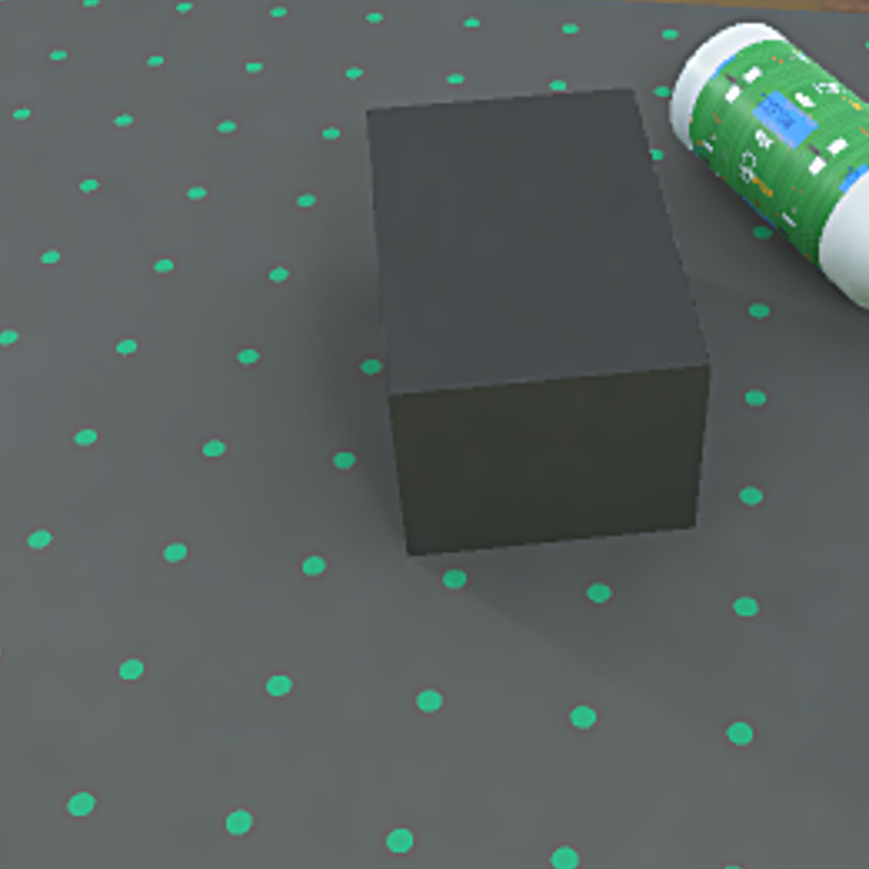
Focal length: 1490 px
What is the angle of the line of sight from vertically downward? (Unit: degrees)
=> 43
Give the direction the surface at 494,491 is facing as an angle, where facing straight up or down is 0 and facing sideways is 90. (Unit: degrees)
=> 90
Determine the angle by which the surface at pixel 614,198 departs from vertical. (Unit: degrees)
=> 90
